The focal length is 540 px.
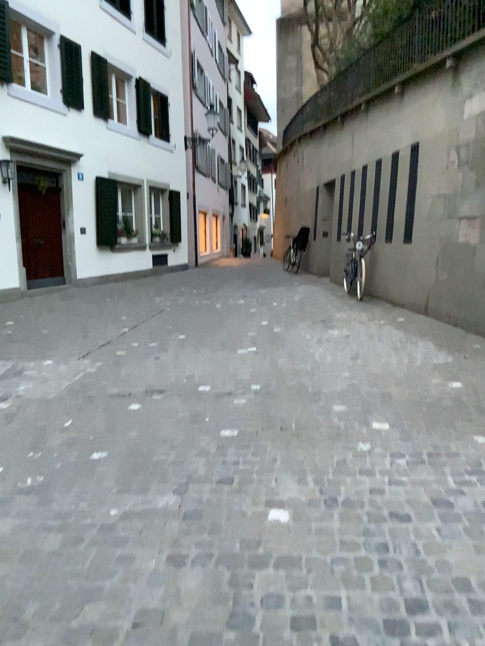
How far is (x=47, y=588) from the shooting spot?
200cm

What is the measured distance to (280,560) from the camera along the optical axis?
2.12 m

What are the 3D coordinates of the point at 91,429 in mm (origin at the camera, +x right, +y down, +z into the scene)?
(-1040, 782, 3711)

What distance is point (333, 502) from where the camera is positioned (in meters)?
2.56

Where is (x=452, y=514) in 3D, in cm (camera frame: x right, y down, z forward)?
(95, 90, 242)

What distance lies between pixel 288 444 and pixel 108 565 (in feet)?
4.71

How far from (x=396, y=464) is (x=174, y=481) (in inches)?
47.9

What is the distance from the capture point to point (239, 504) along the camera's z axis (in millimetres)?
2562

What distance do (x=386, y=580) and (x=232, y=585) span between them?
1.86ft

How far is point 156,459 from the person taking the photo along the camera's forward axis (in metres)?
3.13

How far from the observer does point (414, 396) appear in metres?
4.13

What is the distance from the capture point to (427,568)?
2.04m

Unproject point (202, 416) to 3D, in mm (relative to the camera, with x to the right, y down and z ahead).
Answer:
(-283, 724, 3863)

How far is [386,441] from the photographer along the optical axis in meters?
3.28

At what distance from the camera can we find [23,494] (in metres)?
2.79

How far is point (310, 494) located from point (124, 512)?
35.6 inches
